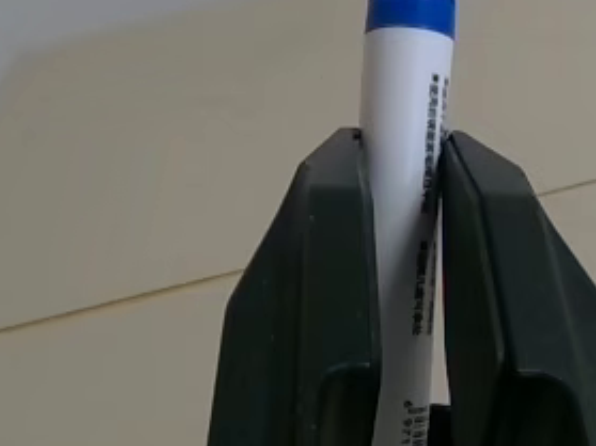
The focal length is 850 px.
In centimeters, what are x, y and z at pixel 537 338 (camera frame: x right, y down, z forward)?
(2.4, 1.2, 8.7)

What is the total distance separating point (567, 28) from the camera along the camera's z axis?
1.884ft

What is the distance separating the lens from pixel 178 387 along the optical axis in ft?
1.198

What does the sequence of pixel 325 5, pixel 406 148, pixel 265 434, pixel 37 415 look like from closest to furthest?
pixel 265 434, pixel 406 148, pixel 37 415, pixel 325 5

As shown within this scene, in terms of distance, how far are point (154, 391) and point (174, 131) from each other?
0.275 meters

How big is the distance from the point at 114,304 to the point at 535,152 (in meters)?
0.235

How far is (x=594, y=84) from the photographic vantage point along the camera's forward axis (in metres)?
0.503

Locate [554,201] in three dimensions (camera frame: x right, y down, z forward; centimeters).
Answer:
(12.7, -1.1, 41.6)

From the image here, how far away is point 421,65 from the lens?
0.404 ft

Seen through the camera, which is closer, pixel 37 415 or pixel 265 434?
pixel 265 434

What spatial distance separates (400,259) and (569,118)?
39.0 cm

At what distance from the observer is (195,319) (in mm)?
403

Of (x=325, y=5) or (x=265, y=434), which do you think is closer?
(x=265, y=434)

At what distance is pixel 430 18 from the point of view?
0.123 meters

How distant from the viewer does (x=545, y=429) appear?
0.085 metres

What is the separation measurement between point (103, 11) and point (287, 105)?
1.085 ft

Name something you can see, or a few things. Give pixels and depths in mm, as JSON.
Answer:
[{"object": "blue-capped marker", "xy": [402, 116], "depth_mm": 122}]

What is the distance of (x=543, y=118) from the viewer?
1.593 ft
